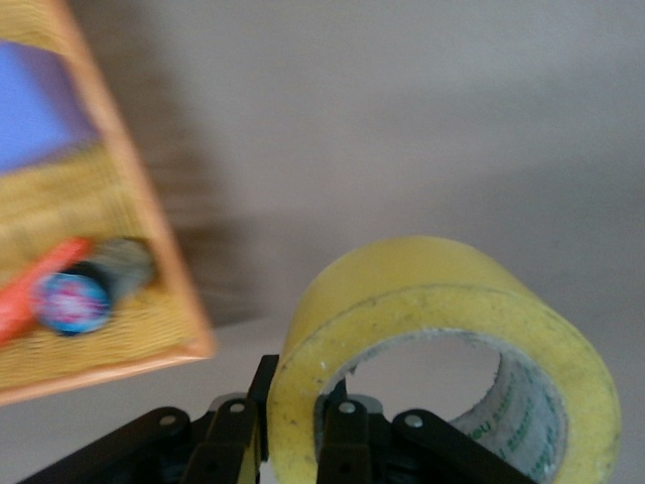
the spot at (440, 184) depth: 325 millimetres.
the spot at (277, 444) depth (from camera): 125 millimetres.
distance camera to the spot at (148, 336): 314 millimetres.
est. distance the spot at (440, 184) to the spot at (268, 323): 196 millimetres.
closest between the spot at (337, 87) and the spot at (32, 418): The spot at (337, 87).
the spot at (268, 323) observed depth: 361 millimetres.
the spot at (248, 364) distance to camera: 376 millimetres.
